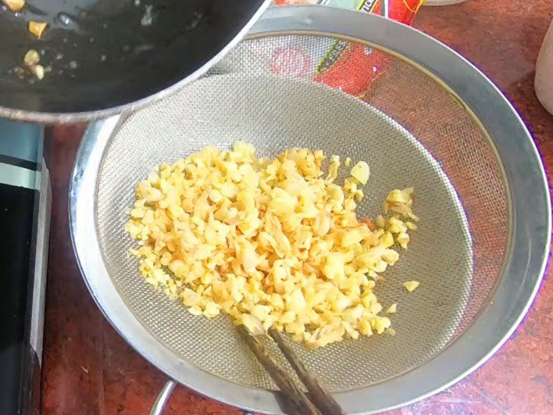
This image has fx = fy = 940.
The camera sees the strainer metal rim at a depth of 12.9 in.
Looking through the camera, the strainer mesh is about 15.5 in away.
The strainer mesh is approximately 6.4 in in width.
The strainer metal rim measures 6.6 in across.
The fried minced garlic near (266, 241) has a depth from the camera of 14.0 in.
